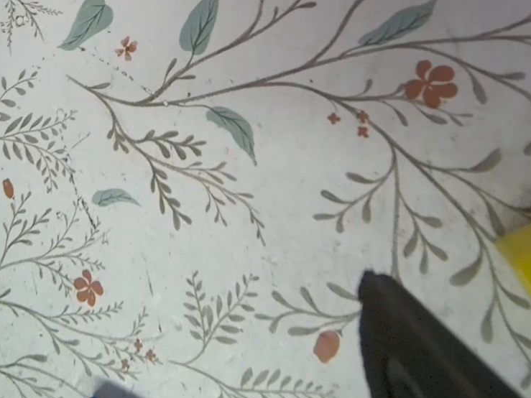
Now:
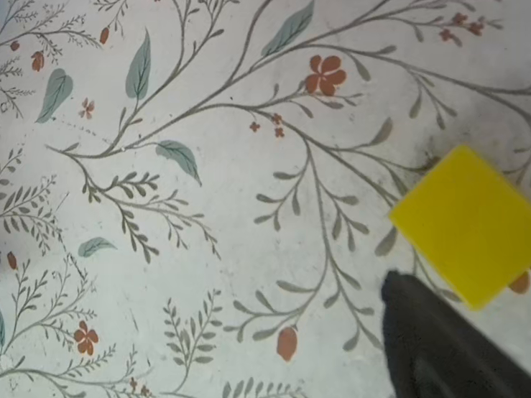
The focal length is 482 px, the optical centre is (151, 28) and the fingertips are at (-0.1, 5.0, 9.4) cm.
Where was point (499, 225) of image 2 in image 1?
out of view
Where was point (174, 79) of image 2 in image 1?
[243, 42]
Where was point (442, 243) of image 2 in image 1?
out of view
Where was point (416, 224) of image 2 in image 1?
out of view
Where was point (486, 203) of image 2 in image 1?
out of view
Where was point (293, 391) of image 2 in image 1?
[324, 393]
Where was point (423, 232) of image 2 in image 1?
out of view
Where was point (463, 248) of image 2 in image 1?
out of view
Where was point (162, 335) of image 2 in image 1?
[180, 305]
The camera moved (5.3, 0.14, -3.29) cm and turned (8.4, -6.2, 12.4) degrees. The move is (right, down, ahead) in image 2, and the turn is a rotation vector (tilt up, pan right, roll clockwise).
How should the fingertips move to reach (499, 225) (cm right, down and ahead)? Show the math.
In image 1: out of view, so can't triangulate
Depth ≈ 12.6 cm
Right of the camera ≈ 9.1 cm
Down from the camera ≈ 4.8 cm
Offset = (right, down, depth) - fingertips = (9.1, 4.8, 12.6) - (-0.1, 5.0, 9.4) = (9.2, -0.2, 3.2) cm
Would closing now pinch that exact spot? no
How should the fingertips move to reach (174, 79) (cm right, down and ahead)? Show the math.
In image 1: (243, 42)
Lens distortion: small
With the camera's turn undone = (243, 42) rotated by (-8.4, 6.2, -12.4) degrees = (308, 88)
Shift in x = 308 - 174 = 134 px
Pixels from centre = 308 - 151 = 157 px
Depth = (focal length · move right - pixels from centre · move ahead) / shift = (482 · 5.3 - 157 · (-3.29)) / 134 = (2554.6 - (-516.53)) / 134 = 3071.13 / 134 = 22.9 cm
Right of the camera = (x - centre x) · depth / focal length = (174 - 151) · 22.9 / 482 = 1.1 cm
Down from the camera = (y - centre y) · depth / focal length = (79 - 28) · 22.9 / 482 = 2.4 cm
Offset = (right, down, depth) - fingertips = (1.1, 2.4, 22.9) - (-0.1, 5.0, 9.4) = (1.2, -2.6, 13.5) cm
Would closing now pinch that exact spot? no
